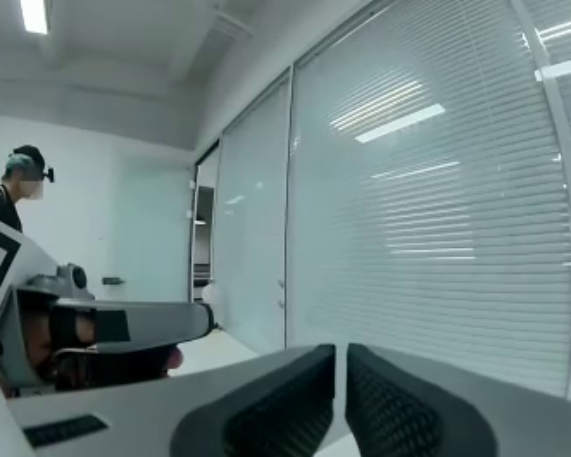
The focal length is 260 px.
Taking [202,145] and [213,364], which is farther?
[202,145]

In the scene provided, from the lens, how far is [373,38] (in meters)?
0.870

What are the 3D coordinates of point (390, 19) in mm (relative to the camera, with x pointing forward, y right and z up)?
(796, 384, 833)

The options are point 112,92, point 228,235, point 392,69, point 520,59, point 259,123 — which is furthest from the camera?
point 112,92

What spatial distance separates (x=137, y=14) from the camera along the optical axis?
6.527ft

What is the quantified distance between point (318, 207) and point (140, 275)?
236.8cm

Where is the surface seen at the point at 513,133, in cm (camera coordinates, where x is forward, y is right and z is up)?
(45.7, 54.2, 23.0)

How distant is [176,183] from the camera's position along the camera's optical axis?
292.9cm

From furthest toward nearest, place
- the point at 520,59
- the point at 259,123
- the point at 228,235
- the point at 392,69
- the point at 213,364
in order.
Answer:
the point at 228,235 → the point at 259,123 → the point at 213,364 → the point at 392,69 → the point at 520,59

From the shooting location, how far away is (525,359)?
404 millimetres

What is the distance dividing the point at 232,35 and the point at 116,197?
2.088 m

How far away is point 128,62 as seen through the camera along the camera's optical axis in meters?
2.677

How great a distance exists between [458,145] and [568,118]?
290 millimetres

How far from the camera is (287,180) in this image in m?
1.241

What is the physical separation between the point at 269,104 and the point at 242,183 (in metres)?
0.536

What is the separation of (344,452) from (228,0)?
120.72 inches

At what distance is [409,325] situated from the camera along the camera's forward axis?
675mm

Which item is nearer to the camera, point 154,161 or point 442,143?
point 442,143

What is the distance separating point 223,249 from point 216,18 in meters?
2.033

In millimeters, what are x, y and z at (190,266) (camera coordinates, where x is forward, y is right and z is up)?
(2865, -1046, -417)

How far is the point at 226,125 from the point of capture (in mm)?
2089

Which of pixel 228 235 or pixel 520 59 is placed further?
pixel 228 235

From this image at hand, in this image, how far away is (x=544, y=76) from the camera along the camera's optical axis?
36.8 centimetres
